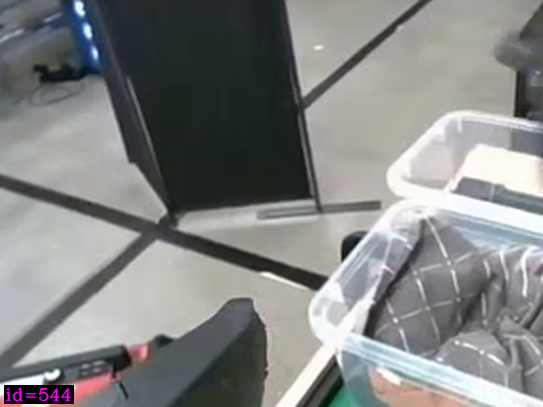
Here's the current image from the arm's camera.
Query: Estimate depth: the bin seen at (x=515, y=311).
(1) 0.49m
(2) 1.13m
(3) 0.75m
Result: (1)
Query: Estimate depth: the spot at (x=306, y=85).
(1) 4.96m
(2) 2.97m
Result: (2)
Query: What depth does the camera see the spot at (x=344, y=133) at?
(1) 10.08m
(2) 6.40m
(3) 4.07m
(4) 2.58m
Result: (4)
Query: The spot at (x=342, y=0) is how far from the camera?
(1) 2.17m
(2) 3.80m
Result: (2)
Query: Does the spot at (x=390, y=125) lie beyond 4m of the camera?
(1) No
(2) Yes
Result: (1)
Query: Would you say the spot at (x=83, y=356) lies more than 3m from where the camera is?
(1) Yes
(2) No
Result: (2)
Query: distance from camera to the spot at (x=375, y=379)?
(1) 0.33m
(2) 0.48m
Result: (2)
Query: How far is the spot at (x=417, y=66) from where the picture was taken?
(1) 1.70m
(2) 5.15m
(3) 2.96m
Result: (3)
